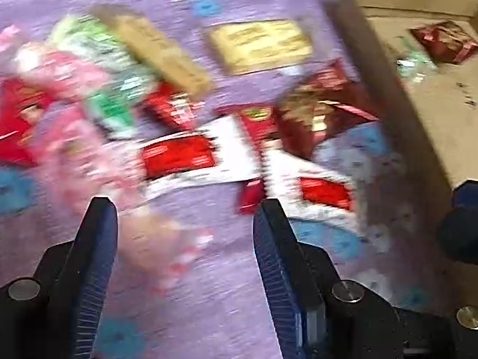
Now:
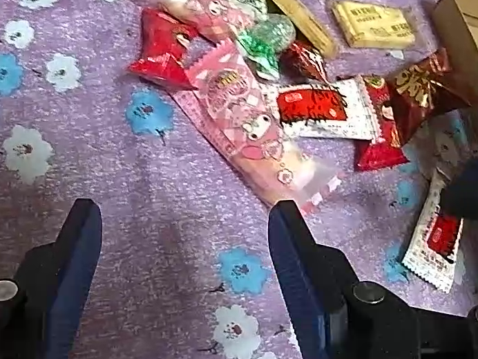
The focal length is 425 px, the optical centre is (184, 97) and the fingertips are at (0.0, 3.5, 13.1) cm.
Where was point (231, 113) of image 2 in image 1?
[81, 184]
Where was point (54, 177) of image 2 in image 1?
out of view
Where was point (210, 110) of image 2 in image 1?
[62, 182]
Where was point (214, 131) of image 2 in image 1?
[70, 203]
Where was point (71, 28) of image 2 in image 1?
out of view
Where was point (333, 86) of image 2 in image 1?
[200, 130]
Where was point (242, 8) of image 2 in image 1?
[98, 62]
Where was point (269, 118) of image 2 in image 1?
[122, 183]
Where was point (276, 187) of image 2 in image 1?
[137, 254]
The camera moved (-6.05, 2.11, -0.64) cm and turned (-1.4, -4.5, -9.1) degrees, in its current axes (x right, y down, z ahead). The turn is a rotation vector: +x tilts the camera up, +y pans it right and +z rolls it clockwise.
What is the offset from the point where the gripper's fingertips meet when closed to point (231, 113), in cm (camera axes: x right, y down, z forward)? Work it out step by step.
In image 1: (81, 184)
Lens distortion: small
Without the rotation = (81, 184) rotated by (1.4, 4.5, 9.1) degrees = (105, 158)
Shift in x = 105 − 231 = -126 px
Pixels from centre = 105 − 184 = -79 px
Depth = (focal length × move right − pixels from centre × move ahead) / shift = (425 × (-6.05) − (-79) × (-0.64)) / (-126) = (-2571.25 − 50.56) / (-126) = -2621.81 / (-126) = 20.8 cm
Right of the camera = (x − centre x) × depth / focal length = (231 − 184) × 20.8 / 425 = 2.3 cm
Down from the camera = (y − centre y) × depth / focal length = (113 − 97) × 20.8 / 425 = 0.8 cm
Offset = (right, down, depth) − fingertips = (2.3, 0.8, 20.8) − (0.0, 3.5, 13.1) = (2.3, -2.7, 7.7) cm
Between the fingers? no
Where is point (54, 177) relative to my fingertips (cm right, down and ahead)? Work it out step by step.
In image 1: out of view, so can't triangulate
Depth ≈ 18.1 cm
Right of the camera ≈ -5.8 cm
Down from the camera ≈ 3.6 cm
Offset = (right, down, depth) − fingertips = (-5.8, 3.6, 18.1) − (0.0, 3.5, 13.1) = (-5.8, 0.1, 5.0) cm
Between the fingers? no
